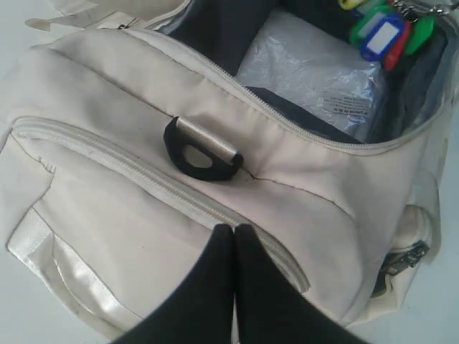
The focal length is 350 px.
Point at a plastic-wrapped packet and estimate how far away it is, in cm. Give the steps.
Pixel: (294, 60)
Opposite edges: (253, 42), (379, 103)
Size in pixels = sqrt((379 - 253)^2 + (103 - 42)^2) = 140 px
Real size: about 16.7 cm
Depth = focal length * real size / size in pixels = 350 * 16.7 / 140 = 41.8 cm
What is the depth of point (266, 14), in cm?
45.1
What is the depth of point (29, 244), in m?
0.296
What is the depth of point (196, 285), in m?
0.079
